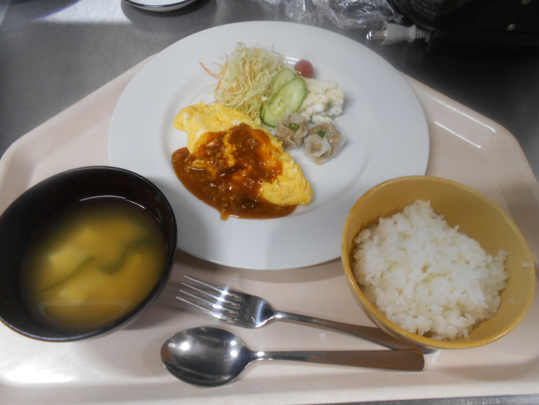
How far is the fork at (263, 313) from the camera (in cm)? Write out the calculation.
Endpoints: (180, 283), (432, 352)
Physical size ≈ 18.1 cm
Apparent size = √((432 - 180)² + (352 - 283)²) = 261 px
Focal length ≈ 400 px
Distance = focal length · physical size / apparent size = 400 · 18.1 / 261 = 27.7 cm
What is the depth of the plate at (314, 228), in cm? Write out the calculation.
Endpoints: (109, 145), (429, 145)
Physical size ≈ 28.8 cm
Apparent size = 429 - 109 = 320 px
Distance = focal length · physical size / apparent size = 400 · 28.8 / 320 = 36.0 cm
